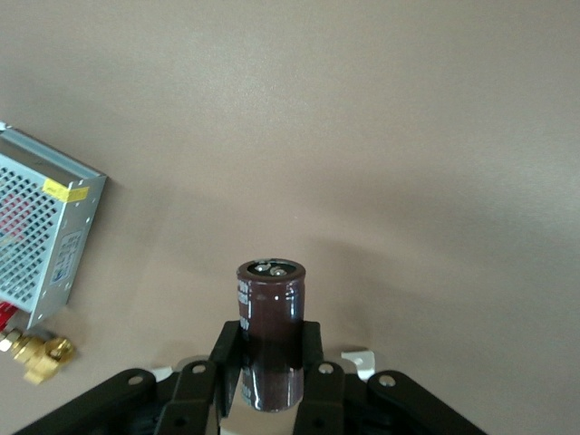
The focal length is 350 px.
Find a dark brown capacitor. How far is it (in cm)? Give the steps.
Location: (270, 304)
Edge pixels: (270, 258), (270, 411)
Span in pixels = 411 - 258 = 153 px
Actual span ≈ 6.7 cm
Depth = focal length × actual span / span in pixels = 350 × 6.7 / 153 = 15.3 cm
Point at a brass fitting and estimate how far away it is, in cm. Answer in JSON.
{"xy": [36, 356], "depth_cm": 29.7}
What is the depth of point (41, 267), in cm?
25.9
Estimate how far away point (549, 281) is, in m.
0.25
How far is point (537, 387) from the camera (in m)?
0.27
